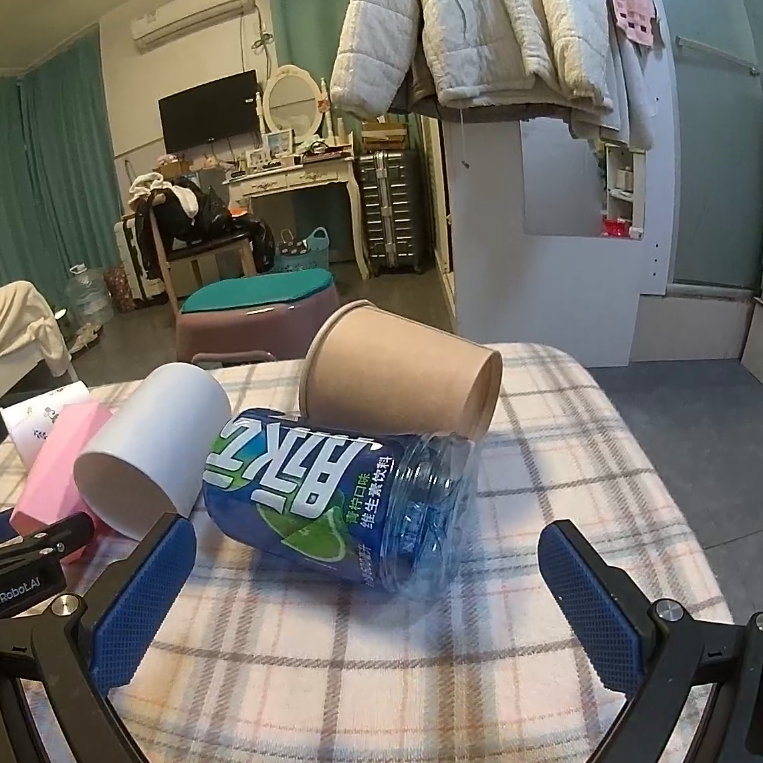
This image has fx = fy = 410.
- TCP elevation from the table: 2.5 inches
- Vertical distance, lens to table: 6.5 inches
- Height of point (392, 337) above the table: 3.0 inches
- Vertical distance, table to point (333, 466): 2.5 inches
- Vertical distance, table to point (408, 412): 2.2 inches
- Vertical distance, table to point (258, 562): 0.0 inches
